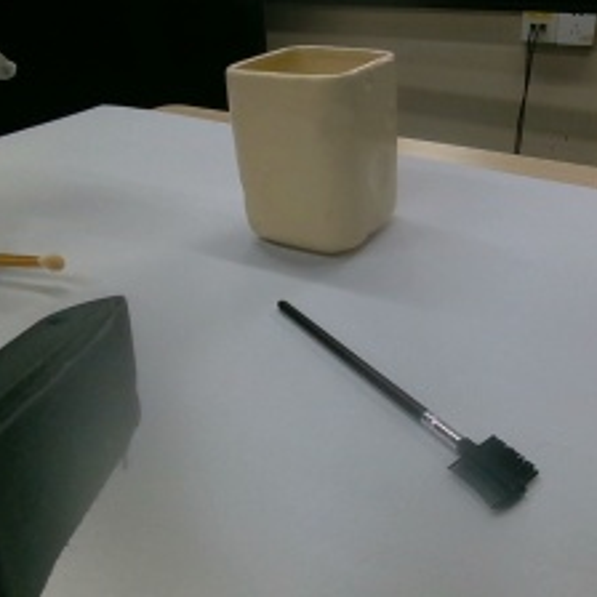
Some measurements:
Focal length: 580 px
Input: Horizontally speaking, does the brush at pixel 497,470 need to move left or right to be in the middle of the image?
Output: left
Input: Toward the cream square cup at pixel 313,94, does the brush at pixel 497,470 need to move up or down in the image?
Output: up
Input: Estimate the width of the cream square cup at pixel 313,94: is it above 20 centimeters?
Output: no
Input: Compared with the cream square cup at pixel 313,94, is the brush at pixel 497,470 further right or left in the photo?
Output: right
